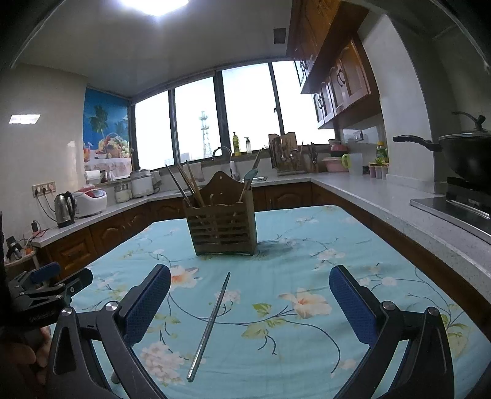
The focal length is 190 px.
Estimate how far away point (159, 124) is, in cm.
209.6
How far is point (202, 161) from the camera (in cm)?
203.0
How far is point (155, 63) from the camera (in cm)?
141.7
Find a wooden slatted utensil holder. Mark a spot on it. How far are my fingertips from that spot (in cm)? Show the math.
Where the fingertips would meet: at (251, 262), depth ≈ 12.9 cm
Wooden slatted utensil holder: at (222, 226), depth ≈ 39.9 cm
Ahead = object depth − fingertip depth = 39.9 − 12.9 = 27.0 cm
Right of the fingertips ≈ -5.9 cm
Down from the fingertips ≈ -0.2 cm
Straight-line distance = √(ahead² + right² + down²) = √(27.0² + (-5.9)² + (-0.2)²) = 27.6 cm
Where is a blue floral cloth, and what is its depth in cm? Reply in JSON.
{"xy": [282, 340], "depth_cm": 17.2}
